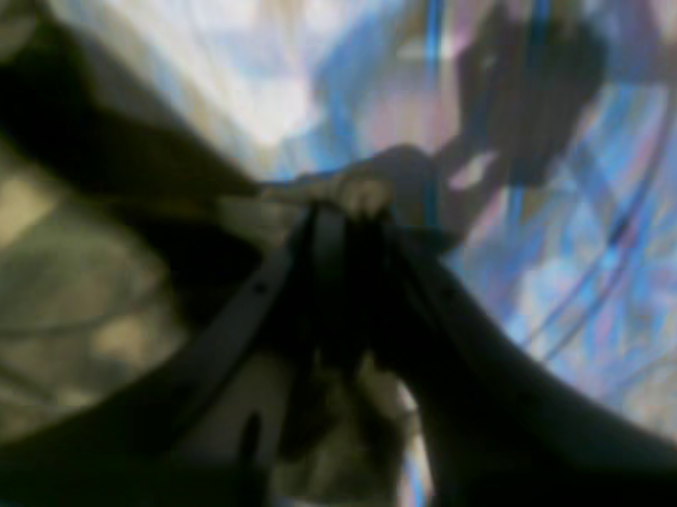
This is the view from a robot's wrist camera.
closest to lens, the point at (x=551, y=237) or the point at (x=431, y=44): point at (x=431, y=44)
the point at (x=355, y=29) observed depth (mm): 121
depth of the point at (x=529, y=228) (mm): 146
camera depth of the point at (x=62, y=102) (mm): 121
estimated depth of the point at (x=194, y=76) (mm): 129
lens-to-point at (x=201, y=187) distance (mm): 131
